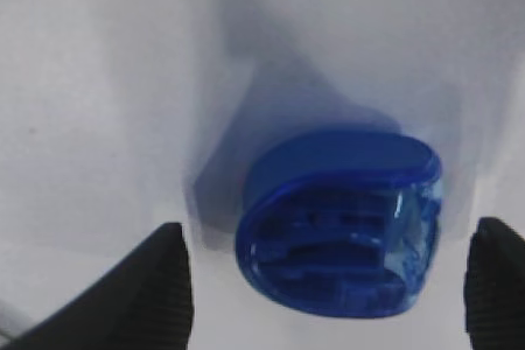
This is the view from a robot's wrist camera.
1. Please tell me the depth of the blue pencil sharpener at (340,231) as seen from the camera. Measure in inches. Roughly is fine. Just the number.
4
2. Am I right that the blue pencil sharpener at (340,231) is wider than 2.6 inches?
no
